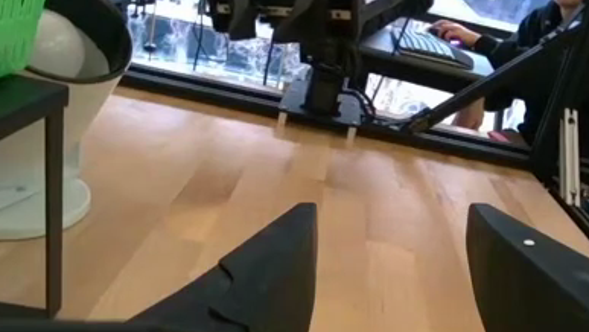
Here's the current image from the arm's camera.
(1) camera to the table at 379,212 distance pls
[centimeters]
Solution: Estimated at 53.9 centimeters.
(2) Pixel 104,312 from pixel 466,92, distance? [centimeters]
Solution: Around 58.6 centimeters, point to point.
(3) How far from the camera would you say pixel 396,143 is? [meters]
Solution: It's about 0.757 meters away.
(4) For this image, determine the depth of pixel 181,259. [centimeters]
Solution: Its depth is about 40.7 centimeters.
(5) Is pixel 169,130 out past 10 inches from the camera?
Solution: yes
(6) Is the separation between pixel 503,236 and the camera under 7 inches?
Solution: yes
